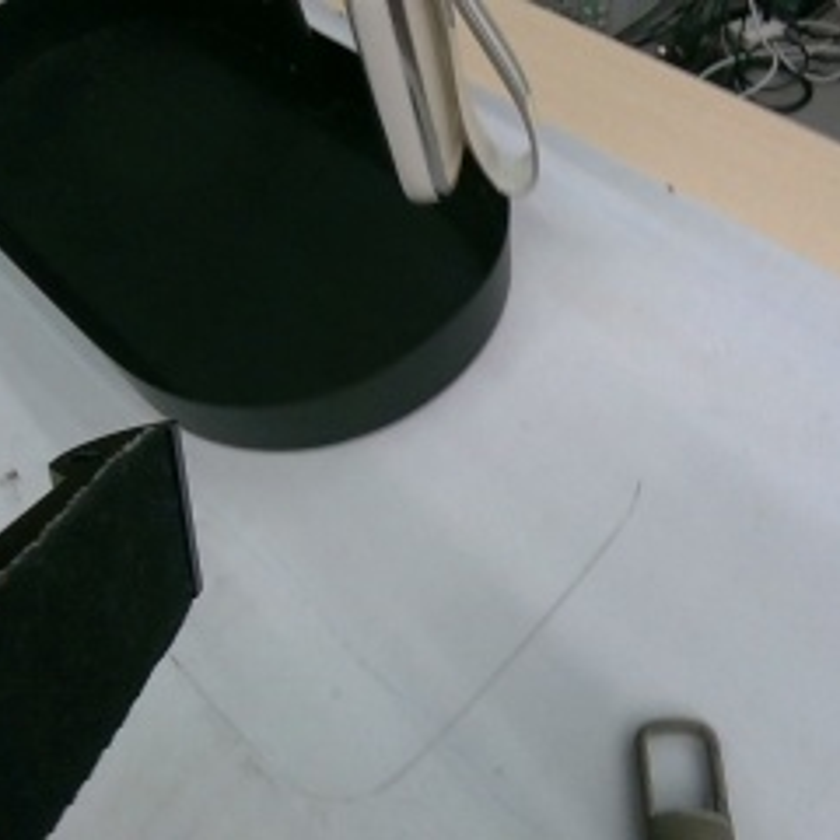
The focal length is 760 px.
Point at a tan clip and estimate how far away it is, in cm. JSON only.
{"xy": [680, 789], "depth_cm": 19.1}
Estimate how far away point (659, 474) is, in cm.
23.6
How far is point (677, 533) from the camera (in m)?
0.225
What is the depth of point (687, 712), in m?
0.201
